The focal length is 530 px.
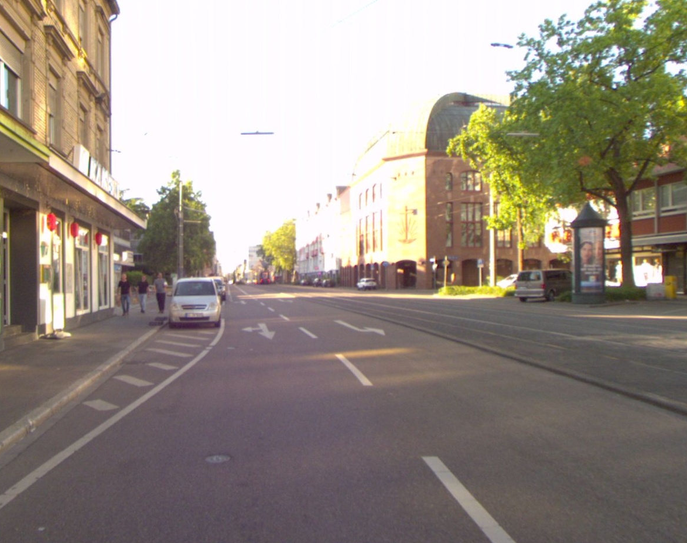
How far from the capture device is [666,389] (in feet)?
25.6

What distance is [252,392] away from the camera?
753cm

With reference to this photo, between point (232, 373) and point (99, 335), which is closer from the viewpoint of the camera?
point (232, 373)

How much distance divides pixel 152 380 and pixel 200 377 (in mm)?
798

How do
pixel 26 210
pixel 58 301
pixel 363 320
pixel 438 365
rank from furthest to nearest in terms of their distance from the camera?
pixel 363 320 > pixel 58 301 > pixel 26 210 > pixel 438 365

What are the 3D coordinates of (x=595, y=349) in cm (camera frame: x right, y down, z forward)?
(470, 154, 1131)

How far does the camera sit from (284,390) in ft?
25.1

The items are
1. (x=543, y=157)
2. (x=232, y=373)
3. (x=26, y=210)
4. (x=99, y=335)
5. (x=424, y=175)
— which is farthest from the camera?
(x=424, y=175)

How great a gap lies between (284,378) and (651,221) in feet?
122

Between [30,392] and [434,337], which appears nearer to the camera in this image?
[30,392]

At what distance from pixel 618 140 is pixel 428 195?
33.5m

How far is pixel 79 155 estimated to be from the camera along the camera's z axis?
12.3 metres

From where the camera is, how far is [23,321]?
460 inches

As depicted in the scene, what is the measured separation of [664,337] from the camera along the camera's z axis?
45.6 feet

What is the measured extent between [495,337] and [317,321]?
7054mm

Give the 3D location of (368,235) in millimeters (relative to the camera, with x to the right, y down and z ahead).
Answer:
(2696, -5157, 78501)

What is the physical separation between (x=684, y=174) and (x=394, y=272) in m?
34.3

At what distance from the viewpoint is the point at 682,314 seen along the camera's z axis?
80.9ft

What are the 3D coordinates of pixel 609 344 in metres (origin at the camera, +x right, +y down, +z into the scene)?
(5.42, 1.56, 12.40)

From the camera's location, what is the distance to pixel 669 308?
1113 inches

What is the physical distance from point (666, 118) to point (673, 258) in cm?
1582

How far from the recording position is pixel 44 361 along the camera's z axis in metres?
9.54

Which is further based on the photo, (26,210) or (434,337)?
(434,337)
